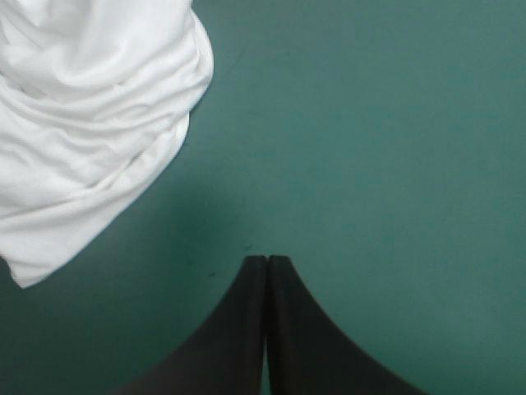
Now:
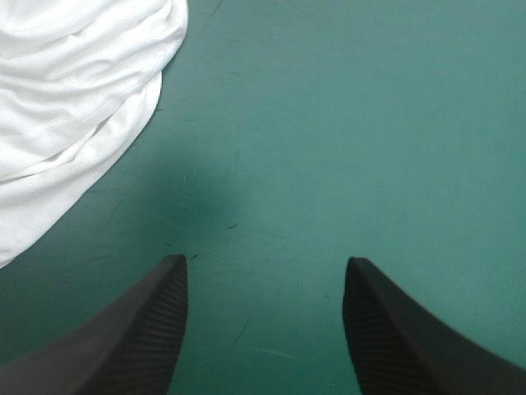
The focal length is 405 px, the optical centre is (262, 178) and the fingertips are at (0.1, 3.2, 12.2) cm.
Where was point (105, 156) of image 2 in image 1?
[136, 184]
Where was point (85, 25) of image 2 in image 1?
[128, 76]
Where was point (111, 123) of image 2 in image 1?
[144, 156]
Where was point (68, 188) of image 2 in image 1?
[103, 212]
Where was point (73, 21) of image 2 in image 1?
[118, 73]
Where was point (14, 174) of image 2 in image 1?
[58, 199]
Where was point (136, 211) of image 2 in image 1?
[162, 233]
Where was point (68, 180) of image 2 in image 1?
[104, 205]
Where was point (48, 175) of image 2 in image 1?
[87, 200]
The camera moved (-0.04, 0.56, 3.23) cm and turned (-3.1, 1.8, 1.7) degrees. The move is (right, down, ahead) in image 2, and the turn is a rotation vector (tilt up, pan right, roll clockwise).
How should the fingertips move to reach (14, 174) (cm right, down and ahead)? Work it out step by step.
Same point in image 1: (58, 199)
Lens distortion: small
Corrected for the turn = (58, 199) rotated by (3.1, -1.8, -1.7) degrees = (43, 184)
Disparity in x = 43 - 14 = 29 px
Pixels from centre = 43 - 262 = -219 px
Depth = (focal length * move right - pixels from centre * move ahead) / disparity = (405 * (-0.04) - (-219) * 3.23) / 29 = (-16.2 - (-707.37)) / 29 = 691.17 / 29 = 23.8 cm
Right of the camera ≈ -14.4 cm
Down from the camera ≈ -0.2 cm
From the fingertips = (right, down, depth) - fingertips = (-14.4, -0.2, 23.8) - (0.1, 3.2, 12.2) = (-14.5, -3.4, 11.6) cm
Between the fingers? no
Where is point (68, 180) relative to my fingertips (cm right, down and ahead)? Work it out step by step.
Same point in image 1: (104, 205)
Lens distortion: small
Corrected for the turn = (104, 205) rotated by (3.1, -1.8, -1.7) degrees = (90, 188)
Disparity in x = 90 - 68 = 22 px
Pixels from centre = 90 - 262 = -172 px
Depth = (focal length * move right - pixels from centre * move ahead) / disparity = (405 * (-0.04) - (-172) * 3.23) / 22 = (-16.2 - (-555.56)) / 22 = 539.36 / 22 = 24.5 cm
Right of the camera = (x - centre x) * depth / focal length = (68 - 262) * 24.5 / 405 = -11.7 cm
Down from the camera = (y - centre y) * depth / focal length = (180 - 178) * 24.5 / 405 = 0.1 cm
From the fingertips = (right, down, depth) - fingertips = (-11.7, 0.1, 24.5) - (0.1, 3.2, 12.2) = (-11.8, -3.1, 12.3) cm
Between the fingers? no
